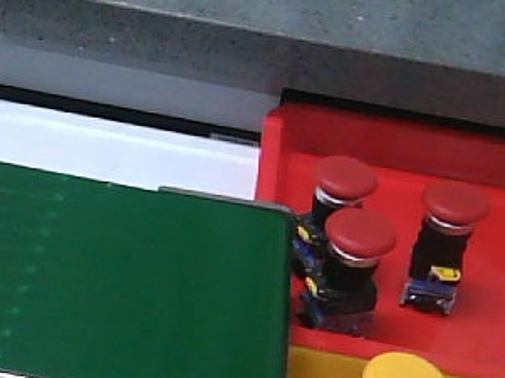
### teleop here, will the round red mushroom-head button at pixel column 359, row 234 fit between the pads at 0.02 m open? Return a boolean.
false

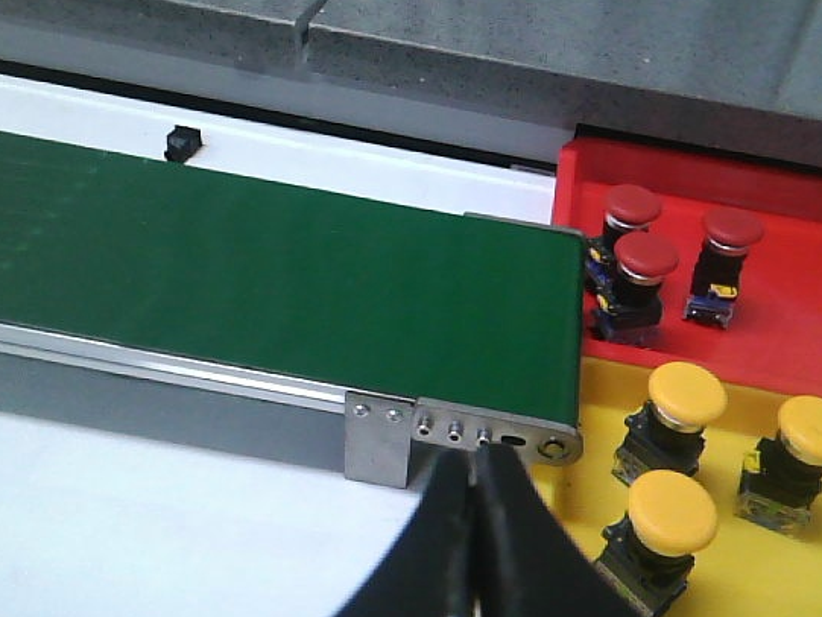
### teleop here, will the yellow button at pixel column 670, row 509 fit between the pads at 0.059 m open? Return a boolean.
true

